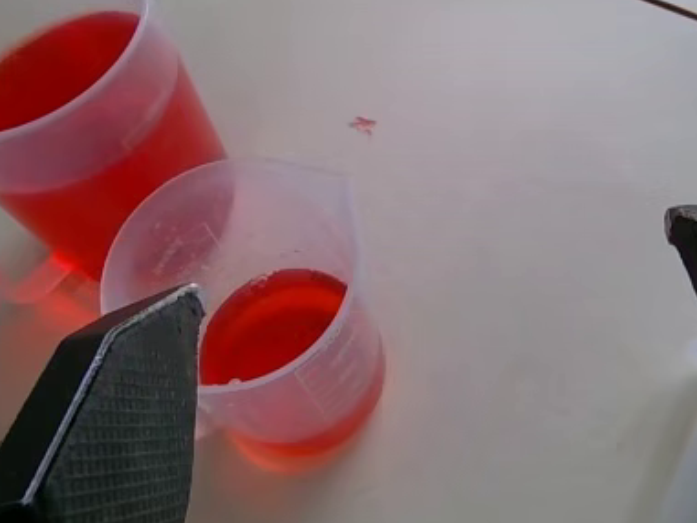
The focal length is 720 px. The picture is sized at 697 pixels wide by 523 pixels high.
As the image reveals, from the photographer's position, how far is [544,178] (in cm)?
29.4

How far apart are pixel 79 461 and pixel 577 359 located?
21.8 cm

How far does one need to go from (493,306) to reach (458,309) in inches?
0.51

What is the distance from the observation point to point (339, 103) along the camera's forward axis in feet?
1.07

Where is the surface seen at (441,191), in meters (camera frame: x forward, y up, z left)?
(0.297, 0.029, -0.039)

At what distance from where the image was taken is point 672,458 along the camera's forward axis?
0.775 ft

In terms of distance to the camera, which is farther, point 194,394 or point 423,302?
point 423,302

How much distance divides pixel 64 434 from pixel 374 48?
0.30 m

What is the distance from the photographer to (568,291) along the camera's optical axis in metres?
0.27

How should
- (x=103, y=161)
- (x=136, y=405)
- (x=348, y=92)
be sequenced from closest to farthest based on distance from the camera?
1. (x=136, y=405)
2. (x=103, y=161)
3. (x=348, y=92)

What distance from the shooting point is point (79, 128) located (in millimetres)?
224

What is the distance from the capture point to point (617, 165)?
29.2 centimetres

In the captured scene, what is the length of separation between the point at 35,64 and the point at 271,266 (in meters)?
0.12

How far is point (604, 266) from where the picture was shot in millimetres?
273

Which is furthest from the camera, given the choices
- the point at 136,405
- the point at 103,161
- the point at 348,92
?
the point at 348,92

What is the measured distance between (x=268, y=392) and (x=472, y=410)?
79 mm

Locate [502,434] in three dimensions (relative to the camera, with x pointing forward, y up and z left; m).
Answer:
(0.247, -0.059, -0.053)

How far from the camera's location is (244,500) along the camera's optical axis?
24.6cm

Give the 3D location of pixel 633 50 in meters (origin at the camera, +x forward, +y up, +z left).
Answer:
(0.318, 0.095, -0.129)

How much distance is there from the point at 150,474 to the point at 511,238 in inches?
8.72

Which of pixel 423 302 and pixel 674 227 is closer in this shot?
pixel 674 227

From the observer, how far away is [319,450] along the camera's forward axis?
0.822ft
